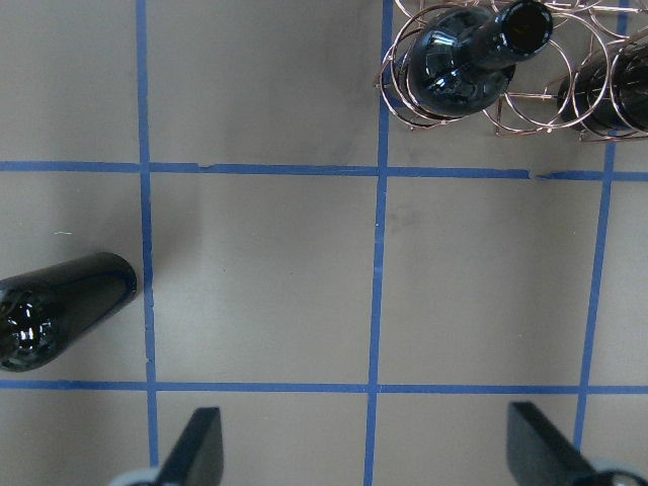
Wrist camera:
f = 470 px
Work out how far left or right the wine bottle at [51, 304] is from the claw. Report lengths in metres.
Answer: left: 0.217 m
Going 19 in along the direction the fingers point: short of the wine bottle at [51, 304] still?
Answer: no
